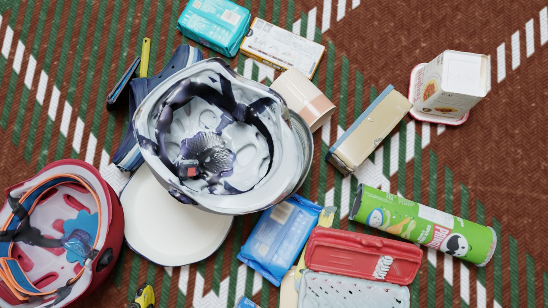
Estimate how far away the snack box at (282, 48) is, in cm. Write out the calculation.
Edge pixels: (247, 34), (318, 64)
Physical size across the line of sight ≈ 15.2 cm
Size in pixels = √((318 − 247)² + (64 − 34)²) = 77 px
Focal length ≈ 390 px
Distance = focal length × physical size / size in pixels = 390 × 15.2 / 77 = 77.0 cm
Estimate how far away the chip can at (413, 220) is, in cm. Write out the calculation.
Edge pixels: (353, 203), (494, 251)
Physical size across the line of sight ≈ 26.1 cm
Size in pixels = √((494 − 353)² + (251 − 203)²) = 149 px
Distance = focal length × physical size / size in pixels = 390 × 26.1 / 149 = 68.3 cm
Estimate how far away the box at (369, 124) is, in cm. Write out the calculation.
Edge pixels: (402, 94), (335, 167)
Physical size across the line of sight ≈ 18.0 cm
Size in pixels = √((402 − 335)² + (167 − 94)²) = 99 px
Distance = focal length × physical size / size in pixels = 390 × 18.0 / 99 = 70.9 cm
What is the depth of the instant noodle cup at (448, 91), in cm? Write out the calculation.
Edge pixels: (409, 86), (488, 86)
Physical size across the line of sight ≈ 14.3 cm
Size in pixels = 488 − 409 = 79 px
Distance = focal length × physical size / size in pixels = 390 × 14.3 / 79 = 70.6 cm
